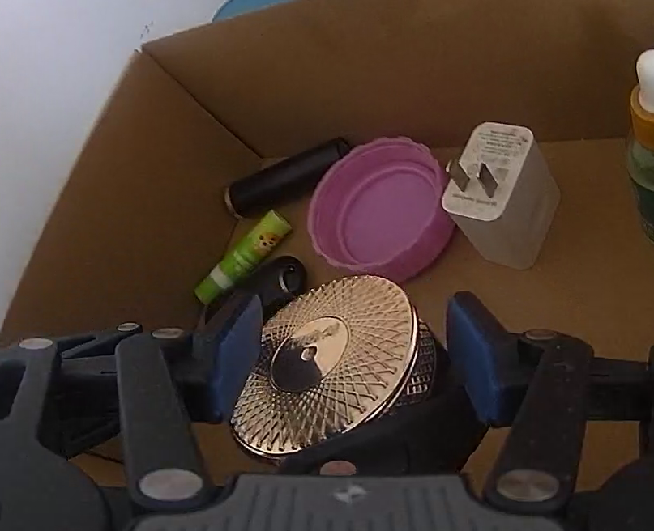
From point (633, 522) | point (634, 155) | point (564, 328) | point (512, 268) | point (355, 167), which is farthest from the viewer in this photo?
point (355, 167)

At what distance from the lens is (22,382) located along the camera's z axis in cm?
7.9

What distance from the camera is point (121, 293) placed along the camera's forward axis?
31.2 cm

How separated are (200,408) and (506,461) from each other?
5.6 cm

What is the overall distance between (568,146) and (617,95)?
4.3cm

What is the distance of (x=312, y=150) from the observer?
332mm

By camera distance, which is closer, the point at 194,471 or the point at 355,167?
the point at 194,471

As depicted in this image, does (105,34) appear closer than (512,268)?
No

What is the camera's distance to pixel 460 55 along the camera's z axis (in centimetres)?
24.1

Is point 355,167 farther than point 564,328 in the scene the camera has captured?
Yes

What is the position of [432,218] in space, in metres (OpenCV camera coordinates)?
(0.047, -0.020, 0.268)

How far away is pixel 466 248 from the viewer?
10.97 inches

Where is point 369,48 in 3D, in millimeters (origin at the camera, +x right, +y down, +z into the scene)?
(19, -96, 256)

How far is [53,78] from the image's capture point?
0.897 m

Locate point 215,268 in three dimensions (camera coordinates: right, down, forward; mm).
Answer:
(-63, 2, 344)

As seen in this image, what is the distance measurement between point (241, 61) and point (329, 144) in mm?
67

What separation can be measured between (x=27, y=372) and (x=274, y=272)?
238 mm

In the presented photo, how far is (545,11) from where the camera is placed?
0.202 meters

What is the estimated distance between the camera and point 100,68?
96.6 cm

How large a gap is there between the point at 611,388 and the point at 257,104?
0.274 meters

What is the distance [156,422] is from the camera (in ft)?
0.245

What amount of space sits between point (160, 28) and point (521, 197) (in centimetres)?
99.6

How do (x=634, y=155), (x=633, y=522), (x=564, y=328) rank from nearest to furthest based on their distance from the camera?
(x=633, y=522) < (x=634, y=155) < (x=564, y=328)
